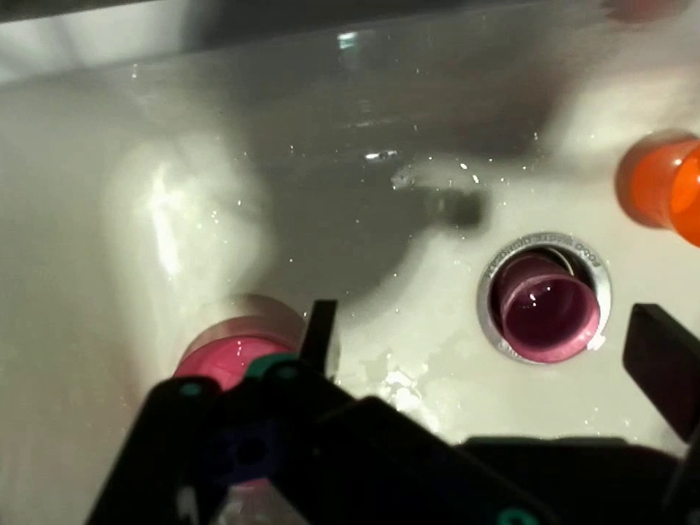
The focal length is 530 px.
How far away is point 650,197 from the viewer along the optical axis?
14.83 inches

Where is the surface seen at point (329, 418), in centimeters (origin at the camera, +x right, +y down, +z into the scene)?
(-0.4, 2.7, 9.3)

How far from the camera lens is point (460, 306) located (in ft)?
1.45

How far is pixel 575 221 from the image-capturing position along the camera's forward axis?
425 mm

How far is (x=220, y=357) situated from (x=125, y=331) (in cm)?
7.4

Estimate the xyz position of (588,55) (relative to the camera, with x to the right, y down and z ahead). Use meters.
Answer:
(0.179, -0.156, 0.394)

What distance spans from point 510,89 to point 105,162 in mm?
305

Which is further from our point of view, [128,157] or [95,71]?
[128,157]

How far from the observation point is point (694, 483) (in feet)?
0.24

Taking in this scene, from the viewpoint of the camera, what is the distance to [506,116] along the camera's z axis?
0.41 meters

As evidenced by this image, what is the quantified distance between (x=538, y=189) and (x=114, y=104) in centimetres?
31.8

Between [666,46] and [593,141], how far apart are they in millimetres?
84

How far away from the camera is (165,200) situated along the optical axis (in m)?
0.43

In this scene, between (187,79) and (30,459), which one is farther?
(187,79)

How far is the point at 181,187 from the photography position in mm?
429

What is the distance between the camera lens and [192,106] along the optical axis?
0.41 meters

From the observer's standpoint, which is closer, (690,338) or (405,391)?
(690,338)
